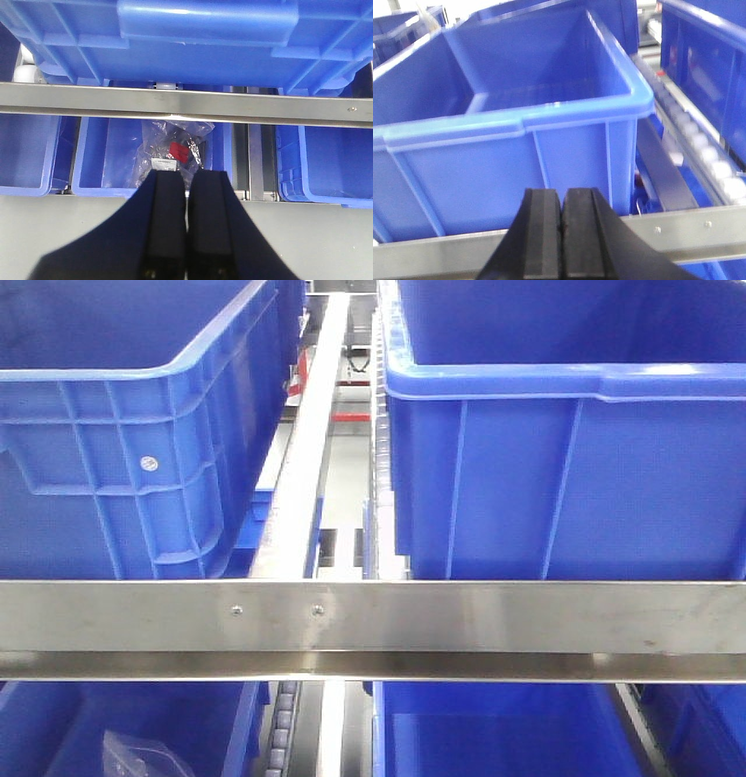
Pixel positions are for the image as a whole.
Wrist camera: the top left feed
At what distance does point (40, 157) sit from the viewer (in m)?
0.836

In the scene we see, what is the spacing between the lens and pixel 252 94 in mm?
298

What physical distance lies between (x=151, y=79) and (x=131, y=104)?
4.0cm

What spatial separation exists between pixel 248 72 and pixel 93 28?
142mm

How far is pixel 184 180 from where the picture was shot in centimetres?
79.4

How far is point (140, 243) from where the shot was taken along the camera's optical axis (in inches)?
2.84

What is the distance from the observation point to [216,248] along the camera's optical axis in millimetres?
75

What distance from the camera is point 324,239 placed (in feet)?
3.028

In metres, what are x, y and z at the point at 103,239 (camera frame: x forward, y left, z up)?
(0.073, 0.019, -0.028)

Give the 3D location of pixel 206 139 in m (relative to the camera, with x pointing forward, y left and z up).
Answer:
(0.809, -0.071, -0.036)

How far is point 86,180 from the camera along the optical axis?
0.689 metres

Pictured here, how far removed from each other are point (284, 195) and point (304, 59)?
63.6cm

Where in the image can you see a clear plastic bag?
(174, 148)

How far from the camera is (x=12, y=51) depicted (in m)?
0.359

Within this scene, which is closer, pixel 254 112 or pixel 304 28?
pixel 304 28

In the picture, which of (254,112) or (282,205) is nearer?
(254,112)

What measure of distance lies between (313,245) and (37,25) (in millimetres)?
991

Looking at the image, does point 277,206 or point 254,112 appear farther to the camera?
point 277,206
